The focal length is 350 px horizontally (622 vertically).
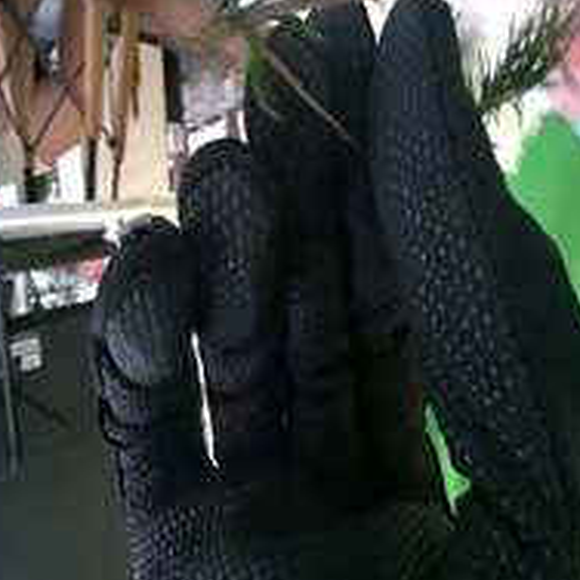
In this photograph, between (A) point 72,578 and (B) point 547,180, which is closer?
(A) point 72,578

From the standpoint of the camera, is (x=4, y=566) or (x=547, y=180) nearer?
(x=4, y=566)

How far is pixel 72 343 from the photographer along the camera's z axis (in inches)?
26.69

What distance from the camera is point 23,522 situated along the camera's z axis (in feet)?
2.061

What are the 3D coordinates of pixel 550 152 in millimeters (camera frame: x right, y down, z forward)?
(810, -240, 1042)

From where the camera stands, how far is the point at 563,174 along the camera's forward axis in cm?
102.7

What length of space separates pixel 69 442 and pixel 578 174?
1374 mm

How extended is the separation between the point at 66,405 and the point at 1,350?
11.6 cm

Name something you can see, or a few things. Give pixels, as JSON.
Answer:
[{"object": "feathery green sprig", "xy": [529, 60]}]

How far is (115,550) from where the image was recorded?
2.359ft

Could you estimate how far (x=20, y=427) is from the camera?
0.624 meters

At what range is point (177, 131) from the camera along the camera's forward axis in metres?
2.266

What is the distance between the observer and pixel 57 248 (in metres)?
0.692

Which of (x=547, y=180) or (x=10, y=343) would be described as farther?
(x=547, y=180)

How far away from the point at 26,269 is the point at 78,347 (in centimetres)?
11.8

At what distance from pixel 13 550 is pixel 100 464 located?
0.474ft

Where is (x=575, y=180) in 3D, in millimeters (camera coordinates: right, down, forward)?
(863, -186, 1011)

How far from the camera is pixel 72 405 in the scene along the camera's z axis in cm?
67.6
